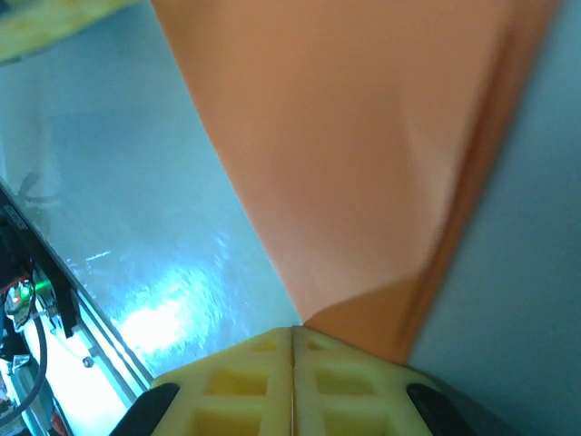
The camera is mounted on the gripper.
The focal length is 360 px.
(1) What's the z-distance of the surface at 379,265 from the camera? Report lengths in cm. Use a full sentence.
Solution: The range from the camera to the surface at 379,265 is 6.9 cm.
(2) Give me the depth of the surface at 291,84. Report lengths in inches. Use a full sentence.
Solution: From the viewpoint of this photo, the surface at 291,84 is 2.7 in away.
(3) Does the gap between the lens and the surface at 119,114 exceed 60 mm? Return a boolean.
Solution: True
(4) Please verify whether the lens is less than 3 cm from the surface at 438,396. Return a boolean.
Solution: False
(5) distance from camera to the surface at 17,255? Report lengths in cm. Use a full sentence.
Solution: The surface at 17,255 appears at a camera distance of 30.4 cm.
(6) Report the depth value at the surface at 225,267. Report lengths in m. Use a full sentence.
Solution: Seen from the camera, the surface at 225,267 lies at a depth of 0.107 m.
